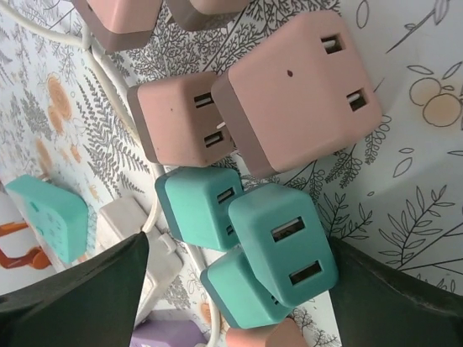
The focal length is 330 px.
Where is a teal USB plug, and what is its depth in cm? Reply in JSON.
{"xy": [274, 218], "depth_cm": 11.9}
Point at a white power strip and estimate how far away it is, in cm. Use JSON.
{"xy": [121, 218], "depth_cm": 25.8}
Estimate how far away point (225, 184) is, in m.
0.159
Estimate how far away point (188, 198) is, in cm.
16.5
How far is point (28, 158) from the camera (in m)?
0.484
